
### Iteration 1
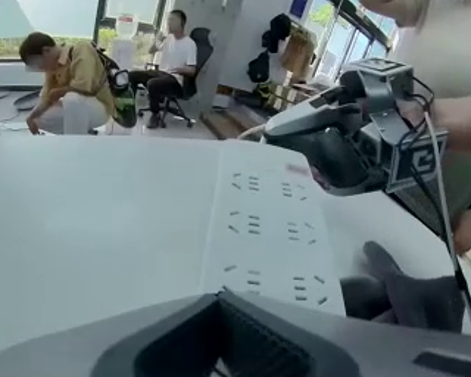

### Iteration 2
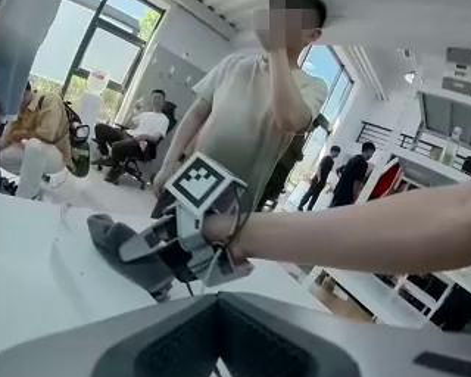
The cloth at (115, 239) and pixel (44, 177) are 2.16 metres apart.
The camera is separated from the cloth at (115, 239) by 0.28 metres.
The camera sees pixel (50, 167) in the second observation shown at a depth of 1.34 metres.
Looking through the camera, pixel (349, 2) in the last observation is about 1.75 metres away.
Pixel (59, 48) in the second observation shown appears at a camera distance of 2.33 metres.
